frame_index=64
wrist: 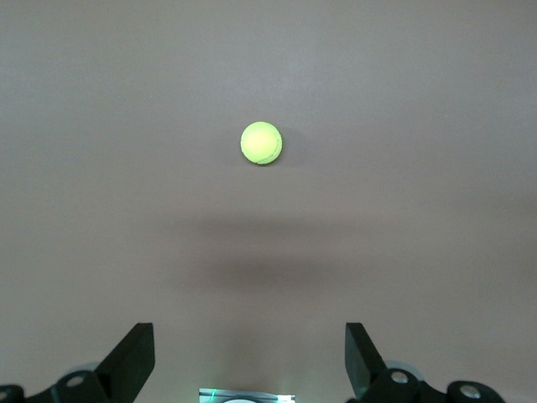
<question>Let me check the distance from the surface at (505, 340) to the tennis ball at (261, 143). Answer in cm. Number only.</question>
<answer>58.5</answer>
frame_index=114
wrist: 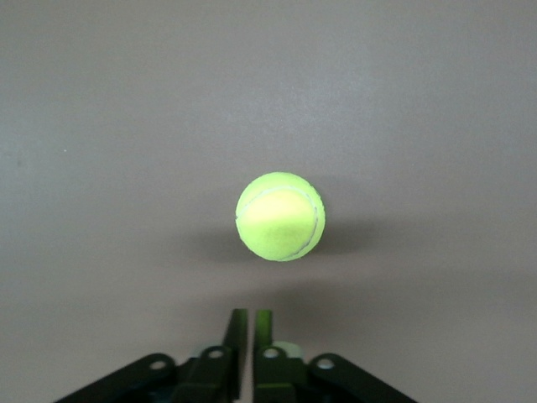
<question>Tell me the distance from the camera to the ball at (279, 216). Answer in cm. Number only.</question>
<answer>22.2</answer>
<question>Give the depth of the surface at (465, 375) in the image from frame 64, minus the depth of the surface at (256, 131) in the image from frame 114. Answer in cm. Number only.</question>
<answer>35.4</answer>
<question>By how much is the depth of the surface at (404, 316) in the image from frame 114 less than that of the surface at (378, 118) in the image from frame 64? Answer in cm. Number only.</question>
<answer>26.7</answer>
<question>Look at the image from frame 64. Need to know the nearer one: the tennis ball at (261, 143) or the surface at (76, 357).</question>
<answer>tennis ball at (261, 143)</answer>
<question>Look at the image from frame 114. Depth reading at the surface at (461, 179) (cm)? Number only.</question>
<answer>25.8</answer>
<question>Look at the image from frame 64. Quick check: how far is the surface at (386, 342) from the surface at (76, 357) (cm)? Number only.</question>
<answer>61.3</answer>
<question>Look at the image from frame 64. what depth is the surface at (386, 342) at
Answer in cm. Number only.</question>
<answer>61.7</answer>
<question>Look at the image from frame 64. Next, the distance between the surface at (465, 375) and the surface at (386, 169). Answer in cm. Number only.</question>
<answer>43.5</answer>
